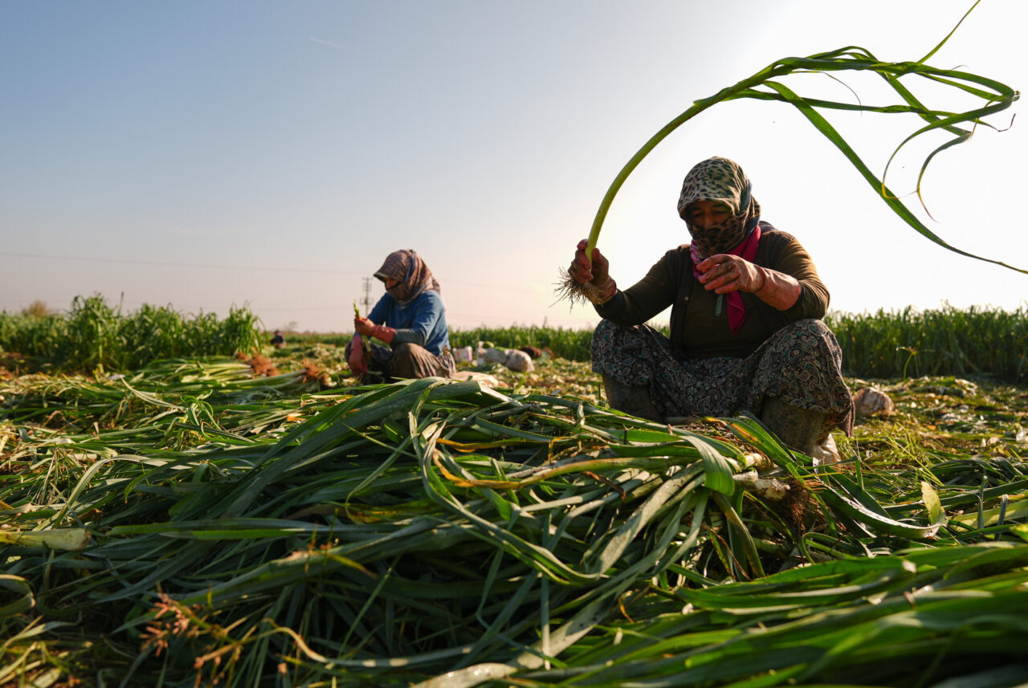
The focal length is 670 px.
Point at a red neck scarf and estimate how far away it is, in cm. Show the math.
Pixel: (733, 296)
Edge pixels: (730, 331), (758, 224)
Apparent size = √((758 - 730)² + (331 - 224)²) = 111 px
Real size ≈ 28.9 cm
Depth = focal length · real size / apparent size = 670 · 28.9 / 111 = 174.4 cm
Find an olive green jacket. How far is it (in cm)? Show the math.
Pixel: (703, 302)
Edge pixels: (601, 316), (822, 286)
Apparent size = √((822 - 601)² + (316 - 286)²) = 223 px
Real size ≈ 60.6 cm
Depth = focal length · real size / apparent size = 670 · 60.6 / 223 = 182.1 cm
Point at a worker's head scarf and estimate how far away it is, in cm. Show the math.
Pixel: (726, 193)
Edge pixels: (713, 157), (726, 253)
Apparent size = √((726 - 713)² + (253 - 157)²) = 97 px
Real size ≈ 24.5 cm
Depth = focal length · real size / apparent size = 670 · 24.5 / 97 = 169.2 cm
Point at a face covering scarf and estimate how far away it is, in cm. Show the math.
Pixel: (407, 275)
Edge pixels: (385, 260), (441, 293)
Apparent size = √((441 - 385)² + (293 - 260)²) = 65 px
Real size ≈ 28.6 cm
Depth = focal length · real size / apparent size = 670 · 28.6 / 65 = 294.8 cm
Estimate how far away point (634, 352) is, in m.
1.817
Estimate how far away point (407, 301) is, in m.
3.012
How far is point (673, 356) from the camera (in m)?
1.855
